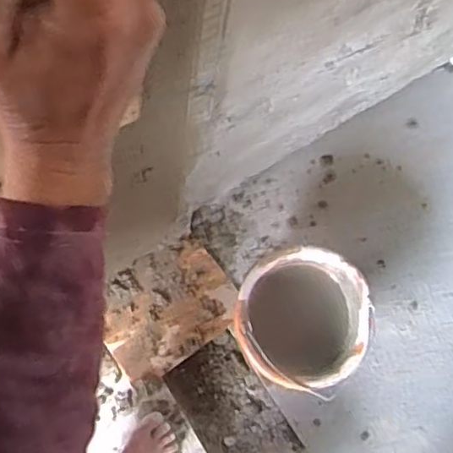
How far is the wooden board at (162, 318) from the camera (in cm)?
125.4
